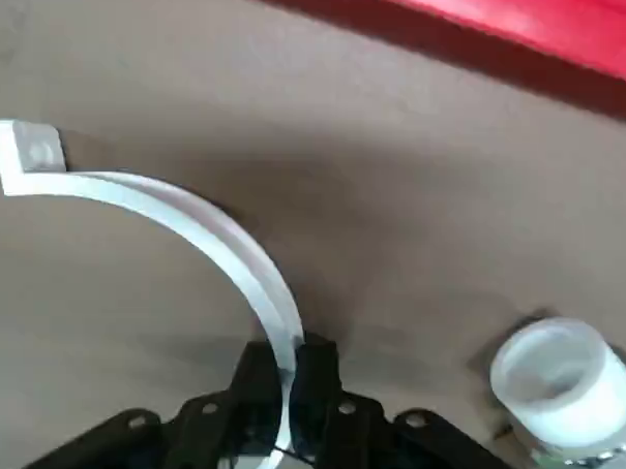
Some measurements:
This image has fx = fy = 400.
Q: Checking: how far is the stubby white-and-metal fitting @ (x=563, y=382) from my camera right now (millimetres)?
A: 131
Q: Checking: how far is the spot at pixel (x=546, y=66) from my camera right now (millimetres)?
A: 132
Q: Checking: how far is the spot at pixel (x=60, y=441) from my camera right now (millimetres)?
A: 197
